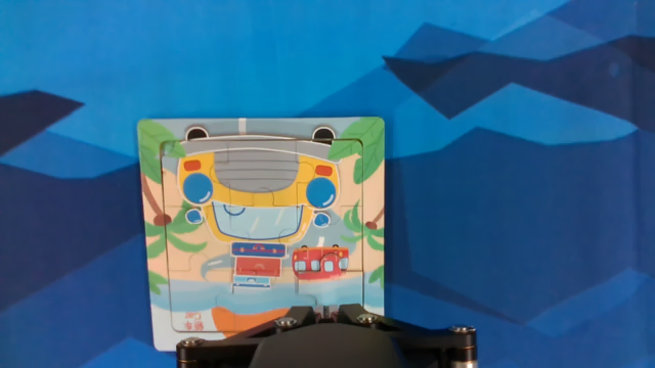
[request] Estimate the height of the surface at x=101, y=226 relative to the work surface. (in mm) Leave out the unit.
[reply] 0
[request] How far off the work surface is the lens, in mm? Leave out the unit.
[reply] 281
